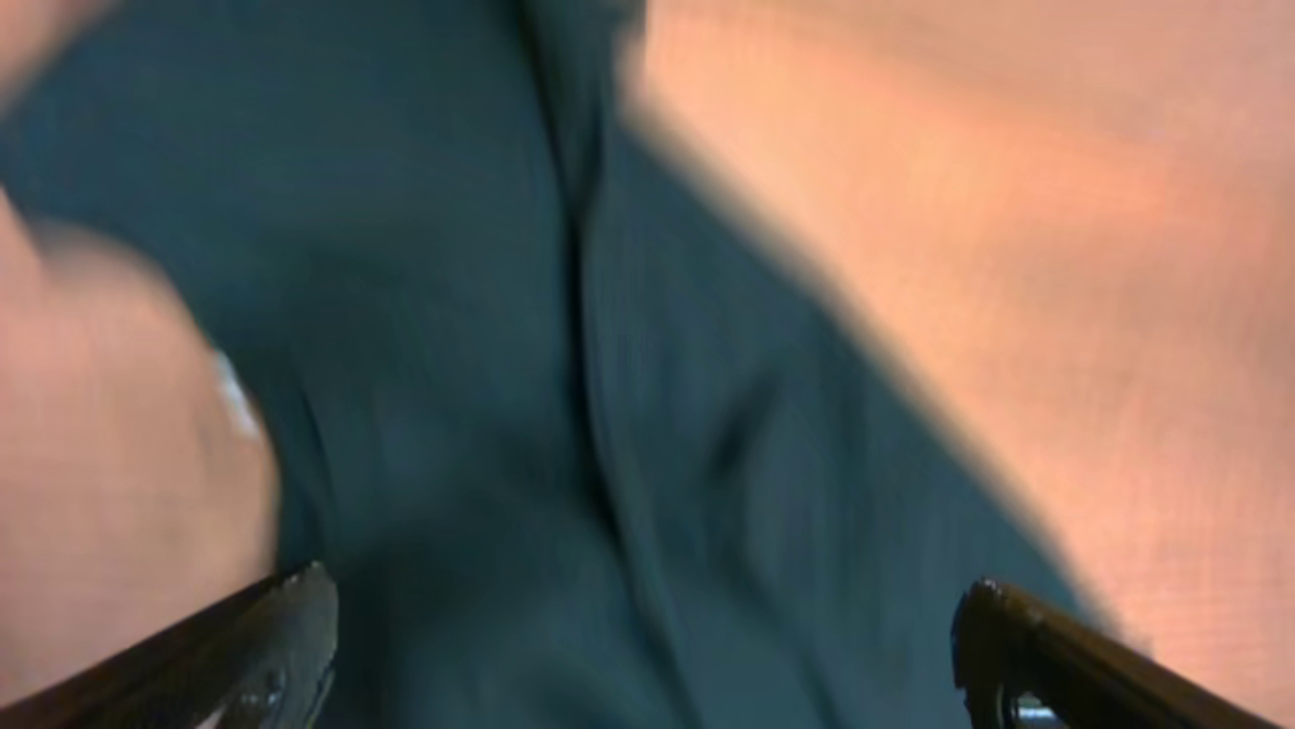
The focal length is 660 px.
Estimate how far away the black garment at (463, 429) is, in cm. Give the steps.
Actual size: about 24.0 cm
Edges: (295, 560), (725, 226)
Size in the image = sqrt((725 - 295)^2 + (560 - 226)^2) = 544 px
Distance = focal length * actual size / size in the image = 660 * 24.0 / 544 = 29.1 cm
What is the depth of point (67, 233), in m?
0.241
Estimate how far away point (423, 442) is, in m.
0.273
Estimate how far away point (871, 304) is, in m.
0.355
